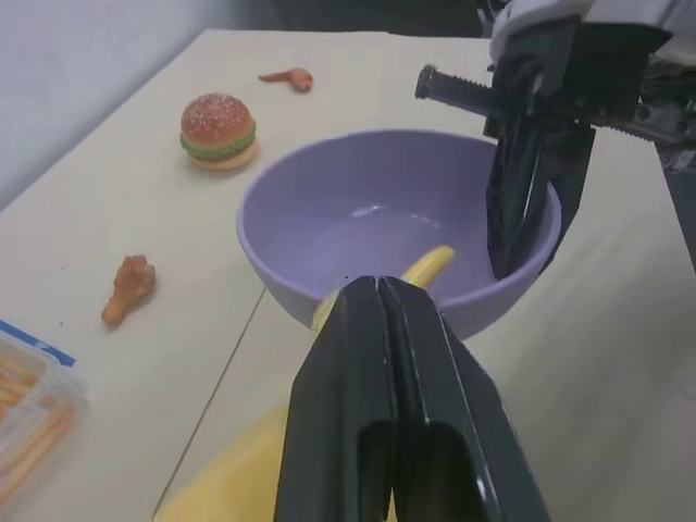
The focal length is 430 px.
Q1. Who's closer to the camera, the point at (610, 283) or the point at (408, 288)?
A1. the point at (408, 288)

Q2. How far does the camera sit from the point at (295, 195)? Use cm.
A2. 23.1 cm

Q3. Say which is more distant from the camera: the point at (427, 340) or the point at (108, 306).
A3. the point at (108, 306)

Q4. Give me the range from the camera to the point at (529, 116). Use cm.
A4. 17.4 cm

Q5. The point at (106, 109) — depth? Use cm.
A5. 65.9 cm

